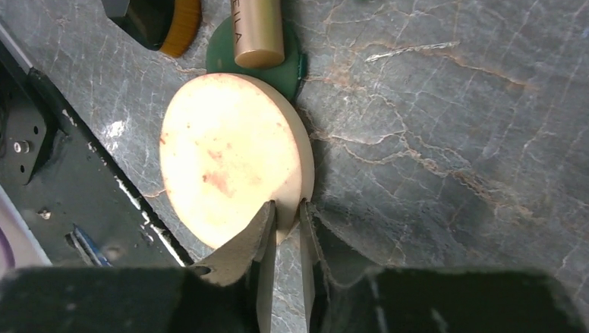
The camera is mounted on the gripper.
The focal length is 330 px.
what is distance between pixel <399, 142> and pixel <549, 209>
Answer in centimeters. Return JSON.
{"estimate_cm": 5.6}
Which one is deeper in the image, pixel <130, 125> or pixel <549, 209>? Return JSON.
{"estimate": "pixel <130, 125>"}
Next, the distance between pixel <291, 288> and pixel <56, 85>. Answer in centimeters. Return JSON.
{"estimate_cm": 22.2}
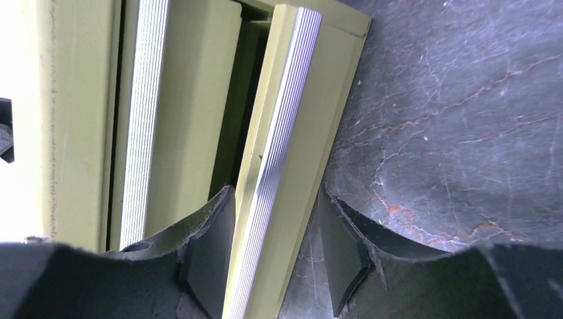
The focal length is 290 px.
what is distance between pixel <495, 84> and pixel <375, 298>
Answer in centimeters. Return JSON.
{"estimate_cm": 12.1}
Which one is deeper in the image, pixel <277, 125> or pixel <338, 211>? Return JSON.
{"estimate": "pixel <277, 125>"}
Next, the distance between pixel <171, 294> and pixel <338, 301>. Answer in centimeters. Return JSON.
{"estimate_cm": 6.1}
